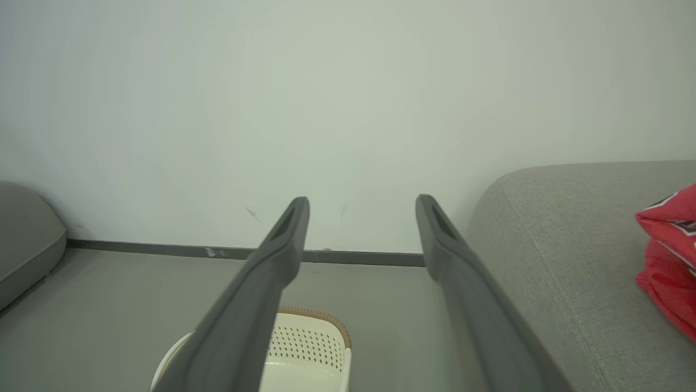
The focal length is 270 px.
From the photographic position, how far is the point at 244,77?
50.3 centimetres

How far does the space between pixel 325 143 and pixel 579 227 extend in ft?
1.400

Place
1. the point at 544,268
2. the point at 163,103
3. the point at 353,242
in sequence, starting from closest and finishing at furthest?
1. the point at 544,268
2. the point at 163,103
3. the point at 353,242

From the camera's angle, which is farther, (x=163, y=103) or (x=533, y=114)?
(x=163, y=103)

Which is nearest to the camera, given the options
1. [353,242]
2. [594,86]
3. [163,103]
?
[594,86]

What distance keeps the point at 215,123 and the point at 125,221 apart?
0.549 metres

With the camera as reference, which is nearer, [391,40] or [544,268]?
[544,268]

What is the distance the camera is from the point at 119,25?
47.2cm

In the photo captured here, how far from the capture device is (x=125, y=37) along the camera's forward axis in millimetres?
489

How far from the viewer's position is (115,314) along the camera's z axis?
698 millimetres

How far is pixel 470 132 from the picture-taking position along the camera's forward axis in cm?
49.0

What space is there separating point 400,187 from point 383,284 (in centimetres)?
26.9

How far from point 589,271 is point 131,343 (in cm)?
89.2

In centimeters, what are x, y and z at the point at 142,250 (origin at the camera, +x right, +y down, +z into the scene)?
(-71.1, 20.0, 89.1)

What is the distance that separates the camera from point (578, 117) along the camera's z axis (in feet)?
1.443

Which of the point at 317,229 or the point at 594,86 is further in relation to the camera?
the point at 317,229

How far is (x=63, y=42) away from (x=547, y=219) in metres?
0.925

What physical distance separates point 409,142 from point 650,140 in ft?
1.312

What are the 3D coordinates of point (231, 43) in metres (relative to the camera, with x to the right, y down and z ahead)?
(-0.210, -0.260, 0.466)

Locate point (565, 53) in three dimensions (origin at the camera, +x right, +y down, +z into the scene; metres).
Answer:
(0.318, -0.206, 0.393)

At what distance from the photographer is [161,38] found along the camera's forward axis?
1.565ft

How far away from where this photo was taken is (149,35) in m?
0.476

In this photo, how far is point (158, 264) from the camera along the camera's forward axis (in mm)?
852
